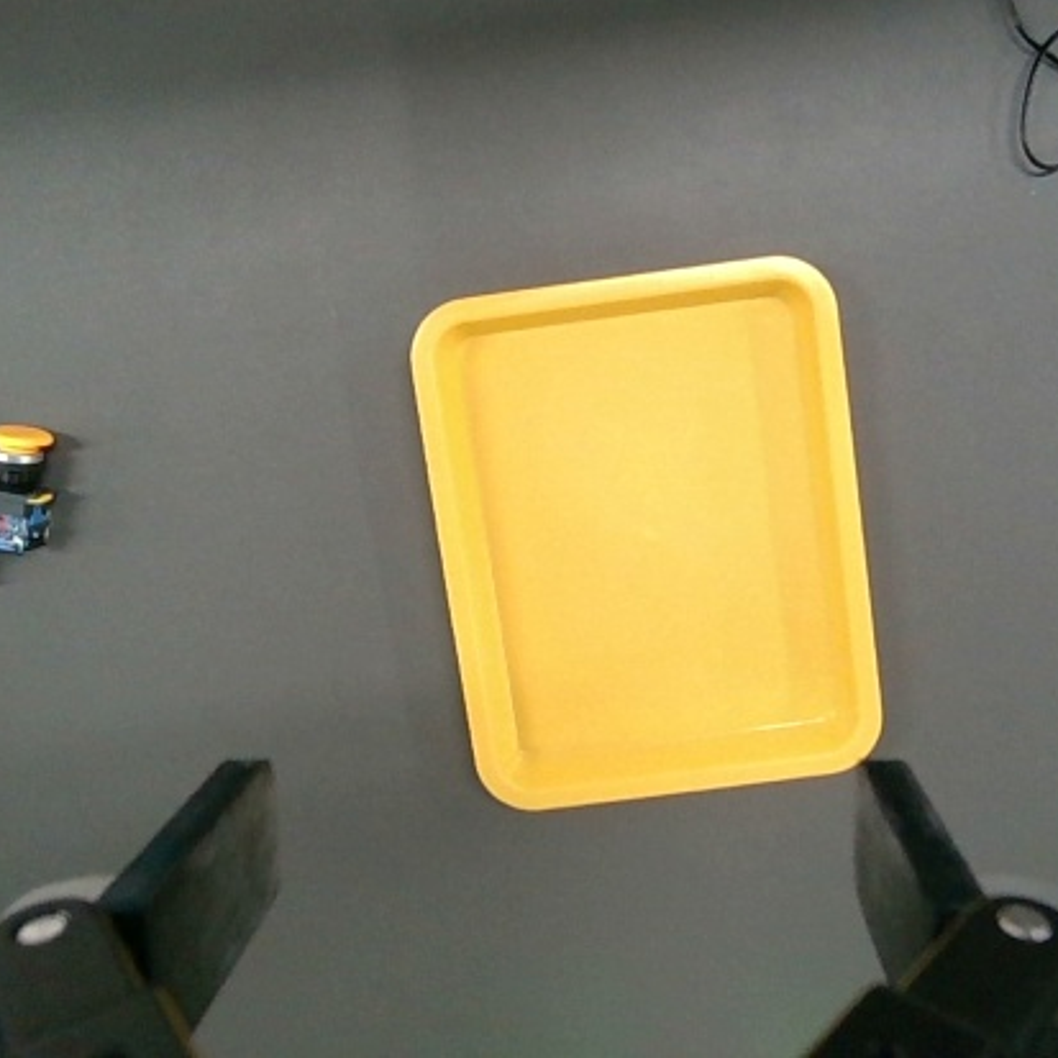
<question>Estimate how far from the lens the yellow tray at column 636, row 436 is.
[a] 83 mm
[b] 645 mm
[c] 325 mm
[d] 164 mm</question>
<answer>b</answer>
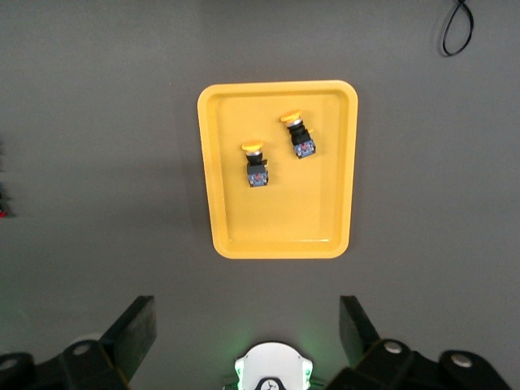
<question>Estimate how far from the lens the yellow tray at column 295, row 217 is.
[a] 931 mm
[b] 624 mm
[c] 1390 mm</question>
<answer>b</answer>
